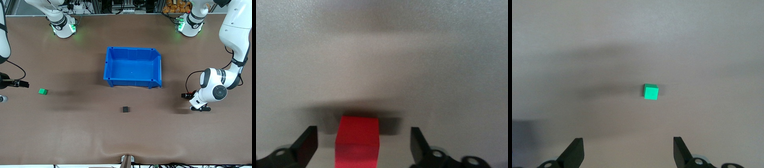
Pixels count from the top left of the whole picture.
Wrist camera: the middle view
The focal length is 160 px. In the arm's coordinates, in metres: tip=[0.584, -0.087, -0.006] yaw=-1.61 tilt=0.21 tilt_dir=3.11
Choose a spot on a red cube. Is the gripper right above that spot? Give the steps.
Red cube: at (357, 150)
Going straight down, the gripper lands at: (364, 137)
Offset right in the image ≈ -0.003 m
Offset up in the image ≈ 0.015 m (measured parallel to the ground, though from here the point appears below the landing spot)
Image right, in the arm's axes = (cos(yaw), sin(yaw)) = (cos(-1.61), sin(-1.61)) = (-0.039, -0.999)
Image up, in the arm's axes = (-sin(yaw), cos(yaw)) = (0.999, -0.039)
Move = offset right × image right + offset up × image up = -0.003 × (-0.039, -0.999) + 0.015 × (0.999, -0.039) = (0.015, 0.002) m
Target = tip + move = (0.584, -0.087) + (0.015, 0.002) = (0.599, -0.085) m
Distance to move = √(0.015² + 0.002²) = 0.015 m
Lined up (within 0.02 m)? 0.015 < 0.02, so yes
